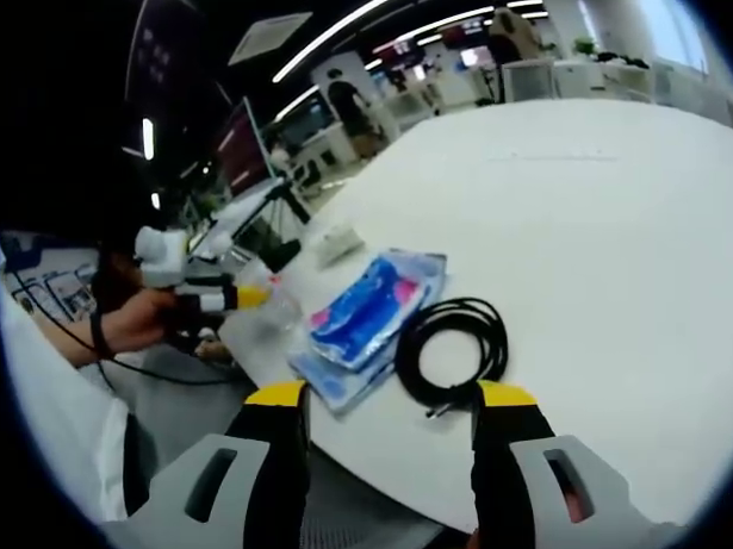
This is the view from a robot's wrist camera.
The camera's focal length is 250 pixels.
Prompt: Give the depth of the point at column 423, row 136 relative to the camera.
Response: Its depth is about 30.7 inches.

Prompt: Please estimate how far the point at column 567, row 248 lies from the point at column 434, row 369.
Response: Approximately 8.1 inches.

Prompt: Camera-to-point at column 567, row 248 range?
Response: Depth: 8.7 inches.

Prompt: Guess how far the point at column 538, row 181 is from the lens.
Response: 12.8 inches, roughly.

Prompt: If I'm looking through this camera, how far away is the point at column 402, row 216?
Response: Estimated at 17.6 inches.

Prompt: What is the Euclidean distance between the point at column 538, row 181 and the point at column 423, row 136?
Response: It comes to 22.5 inches.

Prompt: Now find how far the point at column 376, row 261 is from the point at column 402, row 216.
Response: I'd say 7.0 inches.

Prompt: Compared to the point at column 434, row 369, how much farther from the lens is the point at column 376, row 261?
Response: Close to 3.3 inches.

